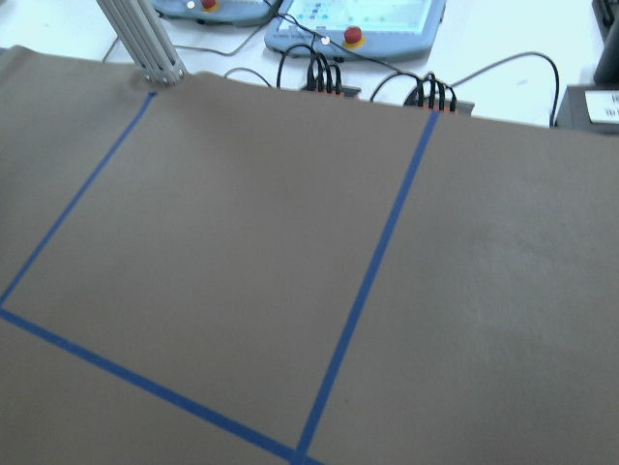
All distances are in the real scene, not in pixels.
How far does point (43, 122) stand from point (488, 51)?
0.70m

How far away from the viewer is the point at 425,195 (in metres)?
0.48

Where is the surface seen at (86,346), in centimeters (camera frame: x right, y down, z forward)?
(-23.2, 11.9, 46.2)

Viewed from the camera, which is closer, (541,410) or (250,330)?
(541,410)

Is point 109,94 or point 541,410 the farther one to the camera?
point 109,94

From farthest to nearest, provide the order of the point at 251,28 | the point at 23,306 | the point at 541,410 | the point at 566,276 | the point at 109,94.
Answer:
the point at 251,28, the point at 109,94, the point at 23,306, the point at 566,276, the point at 541,410

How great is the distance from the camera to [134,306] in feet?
1.56

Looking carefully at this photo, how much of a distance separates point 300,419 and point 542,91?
567mm

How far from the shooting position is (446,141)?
50.8 cm

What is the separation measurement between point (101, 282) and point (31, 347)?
0.10 meters

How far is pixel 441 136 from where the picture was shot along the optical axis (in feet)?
1.68

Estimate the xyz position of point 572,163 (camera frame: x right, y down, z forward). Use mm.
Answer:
(270, -70, 461)

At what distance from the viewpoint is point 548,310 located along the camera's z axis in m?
0.39

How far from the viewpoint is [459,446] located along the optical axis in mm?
349

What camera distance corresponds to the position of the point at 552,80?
0.66 m

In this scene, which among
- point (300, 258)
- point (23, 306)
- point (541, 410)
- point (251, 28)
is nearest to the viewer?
point (541, 410)

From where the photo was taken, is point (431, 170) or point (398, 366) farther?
point (431, 170)

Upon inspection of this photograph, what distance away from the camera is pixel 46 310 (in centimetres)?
49.6

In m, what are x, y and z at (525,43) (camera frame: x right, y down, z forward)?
(0.339, -0.296, 0.704)

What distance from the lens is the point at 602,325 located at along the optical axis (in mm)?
374

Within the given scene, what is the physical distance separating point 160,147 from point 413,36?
43.4 cm

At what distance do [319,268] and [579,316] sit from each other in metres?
0.24

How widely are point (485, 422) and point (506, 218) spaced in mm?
195
